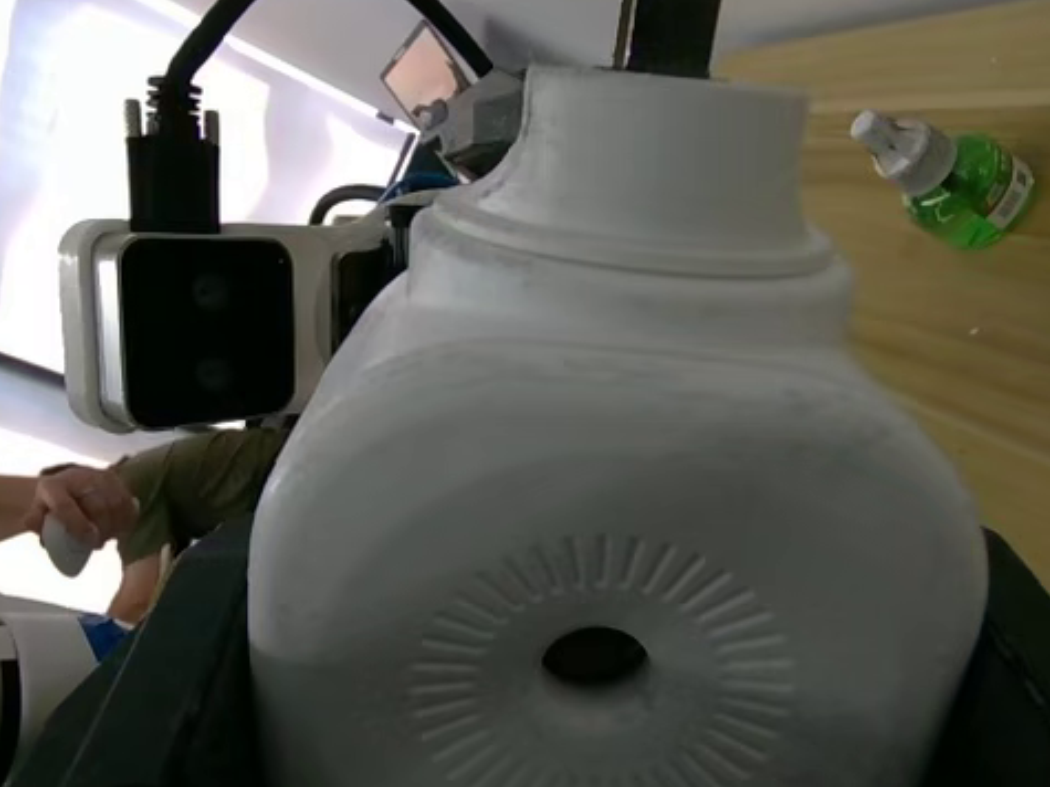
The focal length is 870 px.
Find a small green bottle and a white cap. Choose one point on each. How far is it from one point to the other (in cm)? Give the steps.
Small green bottle: at (967, 189), depth: about 36.7 cm
White cap: at (914, 151), depth: about 36.0 cm
Offset across the image: about 3.0 cm
Depth offset = 36.7 - 36.0 = 0.7 cm
Straight-line distance = sqrt(offset across the image^2 + depth offset^2) = sqrt(3.0^2 + 0.7^2) = 3.1 cm
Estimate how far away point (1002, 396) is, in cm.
34.7
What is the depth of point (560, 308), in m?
0.063
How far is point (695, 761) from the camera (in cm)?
7.0
